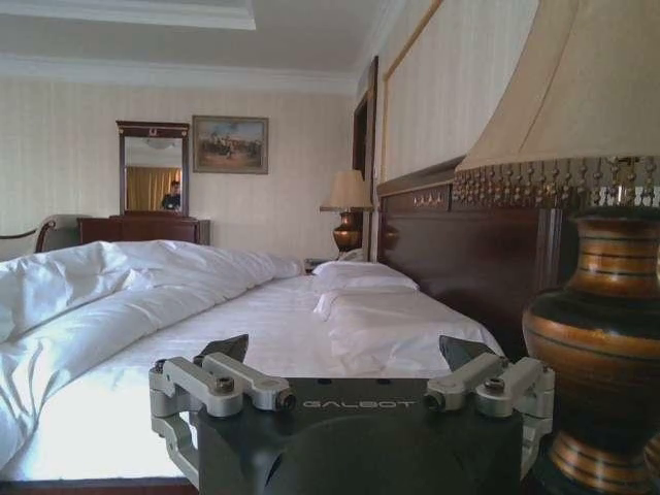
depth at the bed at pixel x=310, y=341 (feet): 4.1
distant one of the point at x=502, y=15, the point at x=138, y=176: point at x=138, y=176
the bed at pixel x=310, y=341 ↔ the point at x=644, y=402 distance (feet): 2.9
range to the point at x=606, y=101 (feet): 1.2
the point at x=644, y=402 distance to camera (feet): 1.4
